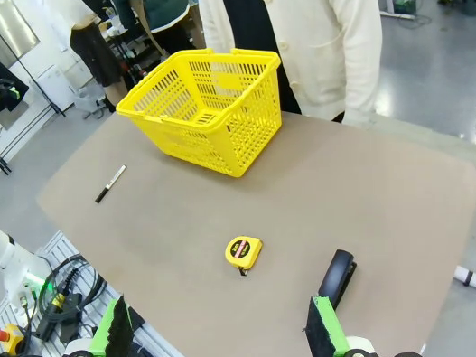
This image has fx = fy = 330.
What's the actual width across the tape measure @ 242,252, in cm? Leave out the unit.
5.8
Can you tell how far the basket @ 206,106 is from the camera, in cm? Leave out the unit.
89.2
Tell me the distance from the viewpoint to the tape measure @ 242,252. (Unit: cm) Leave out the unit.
58.2
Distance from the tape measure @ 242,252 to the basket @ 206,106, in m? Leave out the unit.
0.480
